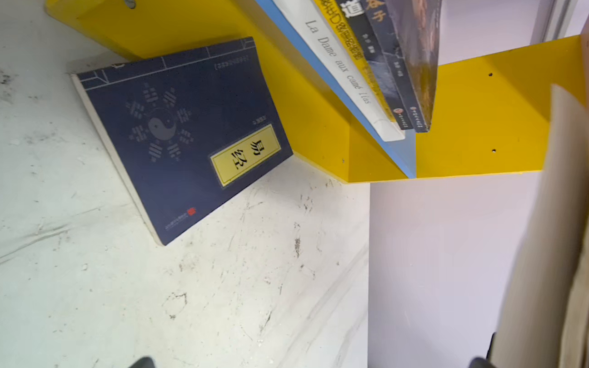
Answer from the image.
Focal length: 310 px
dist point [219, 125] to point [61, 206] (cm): 14.3
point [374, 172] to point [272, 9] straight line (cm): 44.8
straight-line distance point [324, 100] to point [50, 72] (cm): 39.7
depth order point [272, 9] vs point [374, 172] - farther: point [374, 172]
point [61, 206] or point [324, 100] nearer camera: point [61, 206]
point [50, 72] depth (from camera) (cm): 21.4
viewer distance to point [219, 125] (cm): 31.1
